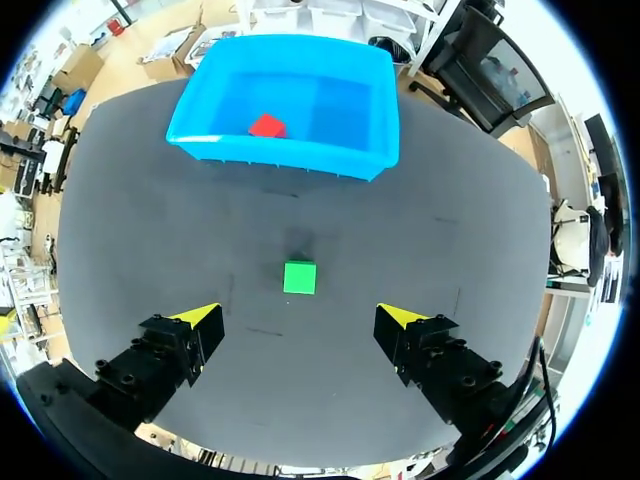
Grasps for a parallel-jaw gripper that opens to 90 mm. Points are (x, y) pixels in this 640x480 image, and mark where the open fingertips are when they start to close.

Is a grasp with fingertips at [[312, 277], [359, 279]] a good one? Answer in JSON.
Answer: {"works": false, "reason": "finger_hits_object"}

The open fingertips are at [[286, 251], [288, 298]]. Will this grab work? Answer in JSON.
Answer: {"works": true}

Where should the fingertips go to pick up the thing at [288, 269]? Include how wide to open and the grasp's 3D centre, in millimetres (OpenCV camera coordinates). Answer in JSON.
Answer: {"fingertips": [[276, 274], [324, 275]], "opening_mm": 50, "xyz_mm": [-8, 43, 218]}

